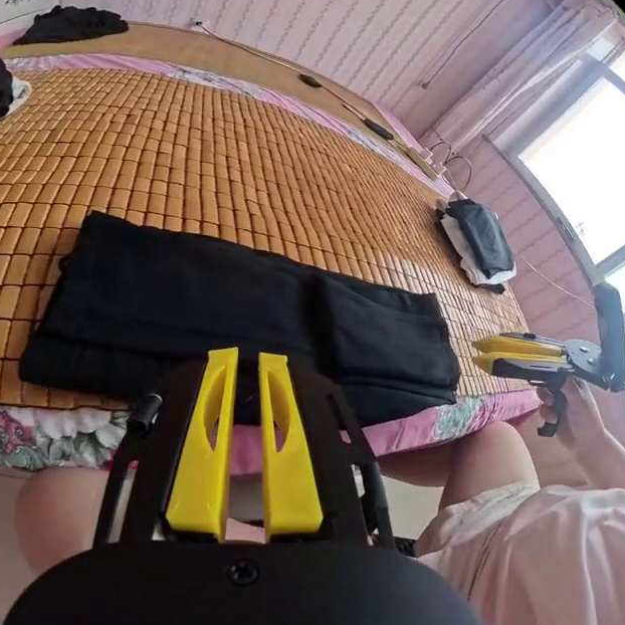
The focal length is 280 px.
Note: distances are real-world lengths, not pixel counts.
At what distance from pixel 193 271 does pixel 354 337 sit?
20.0 cm

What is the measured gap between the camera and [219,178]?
416mm

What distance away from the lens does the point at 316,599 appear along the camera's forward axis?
3.6 cm

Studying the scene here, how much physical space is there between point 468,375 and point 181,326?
55.2 cm

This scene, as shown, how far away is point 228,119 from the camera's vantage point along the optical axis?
0.545 m

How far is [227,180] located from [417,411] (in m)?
0.445

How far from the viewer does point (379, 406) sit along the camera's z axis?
0.323 m

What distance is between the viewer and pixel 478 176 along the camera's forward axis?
1.746m

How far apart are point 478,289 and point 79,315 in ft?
3.135

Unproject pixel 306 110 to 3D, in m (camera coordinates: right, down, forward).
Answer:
(0.014, -0.692, 0.849)

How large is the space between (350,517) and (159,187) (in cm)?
41.7

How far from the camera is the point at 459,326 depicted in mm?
613

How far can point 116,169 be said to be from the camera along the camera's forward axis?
0.311m

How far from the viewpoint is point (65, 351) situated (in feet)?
0.532

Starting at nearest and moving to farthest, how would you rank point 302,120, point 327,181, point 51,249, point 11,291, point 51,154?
1. point 11,291
2. point 51,249
3. point 51,154
4. point 327,181
5. point 302,120

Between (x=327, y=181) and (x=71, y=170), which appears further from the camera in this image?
(x=327, y=181)

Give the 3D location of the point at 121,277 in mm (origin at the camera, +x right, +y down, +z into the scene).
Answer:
(-169, -36, 216)

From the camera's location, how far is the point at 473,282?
76.2 centimetres

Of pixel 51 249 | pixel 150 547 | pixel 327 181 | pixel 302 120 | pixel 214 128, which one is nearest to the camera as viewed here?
pixel 150 547

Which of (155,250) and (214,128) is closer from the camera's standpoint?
(155,250)

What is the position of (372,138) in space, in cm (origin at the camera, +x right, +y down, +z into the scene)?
(27.0, -71.1, 105.8)

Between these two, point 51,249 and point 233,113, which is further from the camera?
point 233,113

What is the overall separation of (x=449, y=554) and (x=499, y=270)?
81.4cm
